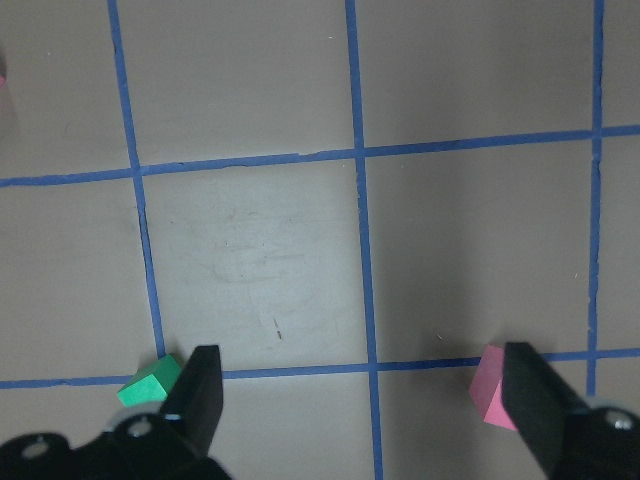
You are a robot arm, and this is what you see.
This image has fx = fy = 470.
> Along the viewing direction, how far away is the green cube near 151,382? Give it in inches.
19.7
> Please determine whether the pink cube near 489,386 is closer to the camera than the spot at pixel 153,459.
No
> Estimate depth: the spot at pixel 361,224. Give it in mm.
501
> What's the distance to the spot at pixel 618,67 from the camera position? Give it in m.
0.459
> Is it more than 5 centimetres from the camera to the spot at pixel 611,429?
Yes
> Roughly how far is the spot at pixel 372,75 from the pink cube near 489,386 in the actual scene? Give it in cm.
34.1
